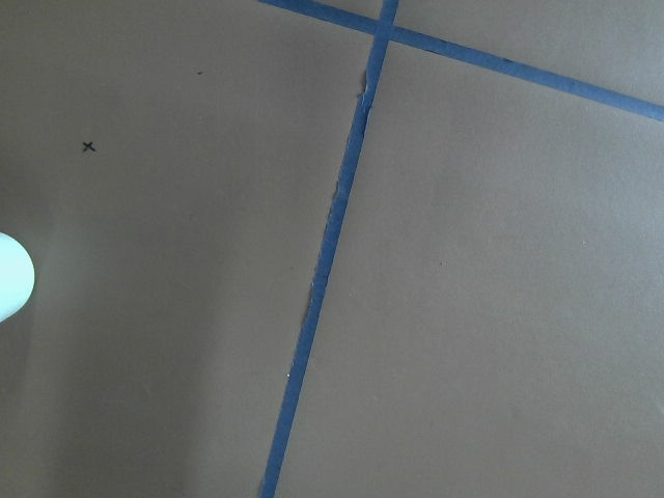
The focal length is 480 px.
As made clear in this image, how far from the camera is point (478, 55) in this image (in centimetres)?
32.6

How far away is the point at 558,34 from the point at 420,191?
14.5 cm

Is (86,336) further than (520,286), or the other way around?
(520,286)

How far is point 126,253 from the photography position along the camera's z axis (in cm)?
31.0

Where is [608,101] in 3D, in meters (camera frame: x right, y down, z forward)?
(0.193, -0.103, 0.336)

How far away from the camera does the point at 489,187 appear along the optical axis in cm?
33.2

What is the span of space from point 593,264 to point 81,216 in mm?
350

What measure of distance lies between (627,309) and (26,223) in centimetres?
41.4

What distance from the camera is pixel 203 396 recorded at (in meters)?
0.320

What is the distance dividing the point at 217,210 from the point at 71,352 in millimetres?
132

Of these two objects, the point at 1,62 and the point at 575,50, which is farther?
the point at 575,50

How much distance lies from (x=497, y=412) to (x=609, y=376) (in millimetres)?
88

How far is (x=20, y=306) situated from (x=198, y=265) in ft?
0.353

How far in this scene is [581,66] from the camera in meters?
0.333

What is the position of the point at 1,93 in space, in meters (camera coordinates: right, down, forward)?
(-0.207, -0.096, 0.298)

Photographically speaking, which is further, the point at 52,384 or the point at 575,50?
the point at 575,50

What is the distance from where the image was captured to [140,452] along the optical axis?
318 mm

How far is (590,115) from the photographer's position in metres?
0.336

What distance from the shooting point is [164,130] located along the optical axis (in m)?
0.309

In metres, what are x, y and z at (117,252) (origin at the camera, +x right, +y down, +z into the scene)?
(-0.139, 0.003, 0.310)

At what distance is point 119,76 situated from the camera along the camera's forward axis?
0.997 feet
